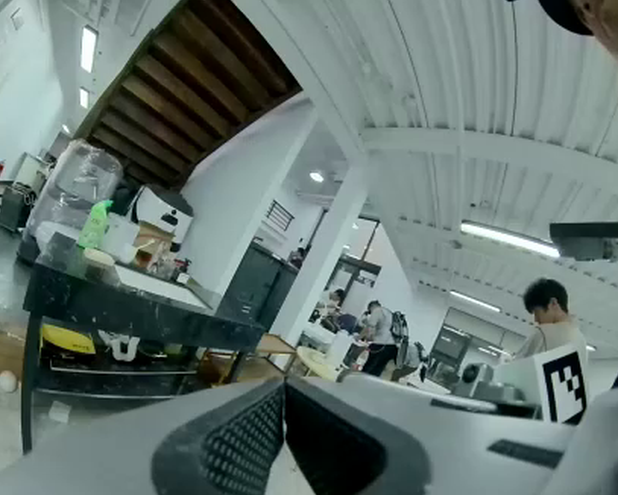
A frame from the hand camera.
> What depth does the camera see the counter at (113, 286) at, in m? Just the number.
0.57
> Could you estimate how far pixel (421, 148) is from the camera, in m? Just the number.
2.00
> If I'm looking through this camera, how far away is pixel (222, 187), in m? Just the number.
2.22
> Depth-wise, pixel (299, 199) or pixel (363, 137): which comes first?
pixel (363, 137)
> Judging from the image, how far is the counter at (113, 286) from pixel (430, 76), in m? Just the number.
2.31
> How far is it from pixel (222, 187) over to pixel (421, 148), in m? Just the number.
1.97
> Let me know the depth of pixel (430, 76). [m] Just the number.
1.48
